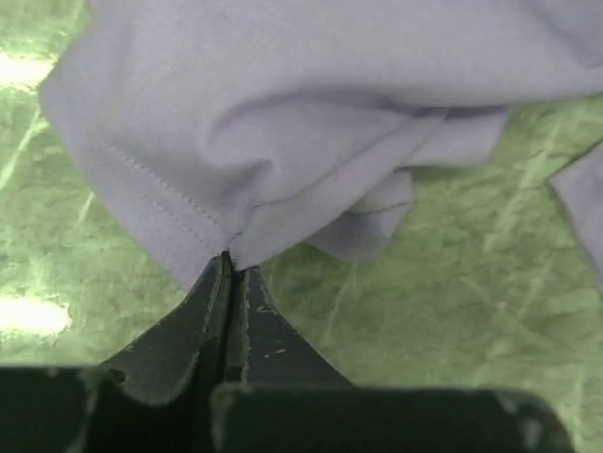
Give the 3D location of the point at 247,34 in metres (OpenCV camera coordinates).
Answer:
(-0.016, -0.057, 0.170)

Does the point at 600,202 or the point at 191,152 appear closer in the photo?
the point at 191,152

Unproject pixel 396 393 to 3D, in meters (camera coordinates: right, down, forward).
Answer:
(0.005, 0.010, 0.034)

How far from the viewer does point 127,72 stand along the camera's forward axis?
0.547 feet

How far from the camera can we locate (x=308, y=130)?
0.175 metres

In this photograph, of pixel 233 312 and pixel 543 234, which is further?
pixel 543 234

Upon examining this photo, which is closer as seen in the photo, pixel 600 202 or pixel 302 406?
pixel 302 406

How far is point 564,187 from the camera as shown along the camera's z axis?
24.8 cm

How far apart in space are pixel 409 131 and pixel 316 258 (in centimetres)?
6.3

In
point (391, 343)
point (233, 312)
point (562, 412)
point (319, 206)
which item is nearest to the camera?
point (233, 312)

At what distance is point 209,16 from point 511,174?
5.66 inches

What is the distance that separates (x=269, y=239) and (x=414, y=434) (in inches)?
5.78

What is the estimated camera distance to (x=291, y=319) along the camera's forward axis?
228mm

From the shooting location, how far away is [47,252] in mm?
203

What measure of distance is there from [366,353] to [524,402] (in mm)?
207

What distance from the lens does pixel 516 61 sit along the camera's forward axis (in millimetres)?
197

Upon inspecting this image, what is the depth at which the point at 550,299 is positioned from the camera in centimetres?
25.5

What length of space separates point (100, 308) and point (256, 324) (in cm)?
12.9

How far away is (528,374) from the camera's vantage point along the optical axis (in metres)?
0.256

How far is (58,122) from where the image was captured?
0.183 m

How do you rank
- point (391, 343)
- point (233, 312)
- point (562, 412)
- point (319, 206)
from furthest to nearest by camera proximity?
point (562, 412) → point (391, 343) → point (319, 206) → point (233, 312)

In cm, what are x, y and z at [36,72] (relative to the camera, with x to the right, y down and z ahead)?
(-9.5, -5.5, 19.7)

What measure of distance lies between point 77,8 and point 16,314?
11.3 cm
